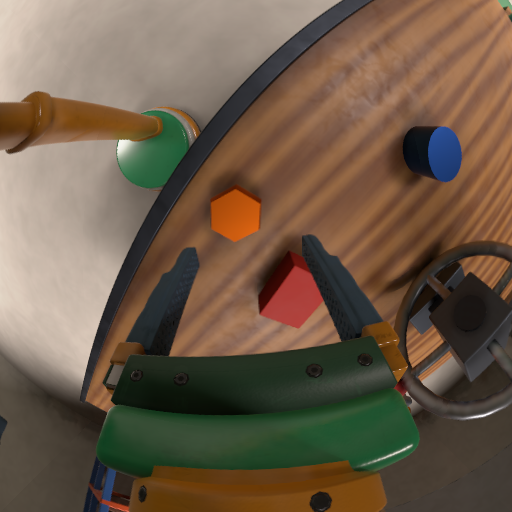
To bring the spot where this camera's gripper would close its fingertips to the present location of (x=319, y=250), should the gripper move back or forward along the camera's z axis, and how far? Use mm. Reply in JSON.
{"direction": "back", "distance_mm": 31}

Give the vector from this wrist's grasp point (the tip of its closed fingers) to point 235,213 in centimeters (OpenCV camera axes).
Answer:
(-1.8, -4.4, 8.1)

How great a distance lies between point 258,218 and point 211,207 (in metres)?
0.06

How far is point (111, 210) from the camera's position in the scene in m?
1.09

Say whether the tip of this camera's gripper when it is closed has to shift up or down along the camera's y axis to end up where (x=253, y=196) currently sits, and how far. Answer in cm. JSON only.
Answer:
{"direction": "up", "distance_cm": 6.4}

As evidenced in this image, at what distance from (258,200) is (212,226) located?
0.06m

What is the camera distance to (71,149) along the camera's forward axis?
889 millimetres

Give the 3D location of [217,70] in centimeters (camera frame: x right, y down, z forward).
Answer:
(-18.7, -89.9, 79.5)

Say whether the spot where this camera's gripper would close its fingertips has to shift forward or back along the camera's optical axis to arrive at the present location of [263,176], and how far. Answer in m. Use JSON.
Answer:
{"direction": "forward", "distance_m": 0.091}

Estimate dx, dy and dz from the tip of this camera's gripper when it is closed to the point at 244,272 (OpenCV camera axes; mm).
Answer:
(-12, 28, 152)

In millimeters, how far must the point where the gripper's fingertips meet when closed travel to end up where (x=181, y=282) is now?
62

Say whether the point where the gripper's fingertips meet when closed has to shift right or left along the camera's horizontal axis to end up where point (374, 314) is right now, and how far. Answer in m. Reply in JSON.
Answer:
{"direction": "right", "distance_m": 0.054}

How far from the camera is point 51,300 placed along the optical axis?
139.5cm

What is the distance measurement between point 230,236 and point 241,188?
5.8 cm

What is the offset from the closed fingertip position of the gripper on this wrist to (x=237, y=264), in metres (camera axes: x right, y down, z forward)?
(-0.021, 0.016, 0.145)

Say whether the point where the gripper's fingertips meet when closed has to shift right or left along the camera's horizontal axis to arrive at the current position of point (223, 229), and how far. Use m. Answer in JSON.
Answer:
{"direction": "left", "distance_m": 0.033}

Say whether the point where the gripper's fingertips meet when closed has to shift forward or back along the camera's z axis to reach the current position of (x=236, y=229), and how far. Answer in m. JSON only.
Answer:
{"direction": "forward", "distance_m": 0.090}

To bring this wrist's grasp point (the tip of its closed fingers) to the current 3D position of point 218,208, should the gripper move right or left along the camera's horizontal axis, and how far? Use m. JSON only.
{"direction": "left", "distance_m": 0.038}

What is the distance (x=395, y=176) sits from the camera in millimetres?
259

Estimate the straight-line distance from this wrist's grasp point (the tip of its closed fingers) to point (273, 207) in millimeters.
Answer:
127
